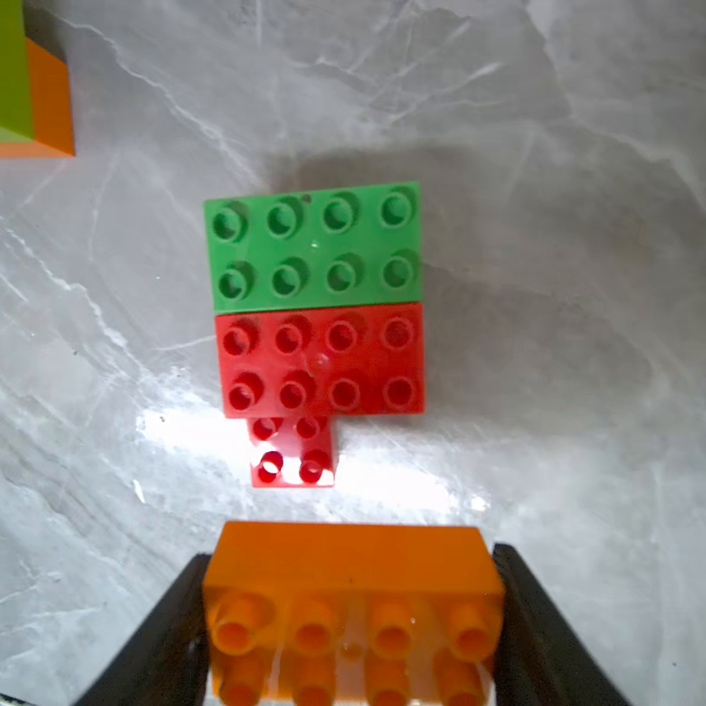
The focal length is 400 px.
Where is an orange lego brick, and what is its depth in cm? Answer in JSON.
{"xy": [372, 606], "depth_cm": 8.2}
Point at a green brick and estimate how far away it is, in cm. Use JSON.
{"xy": [316, 248], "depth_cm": 11.7}
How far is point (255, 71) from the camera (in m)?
0.147
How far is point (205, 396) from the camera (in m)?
0.170
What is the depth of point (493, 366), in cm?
15.4
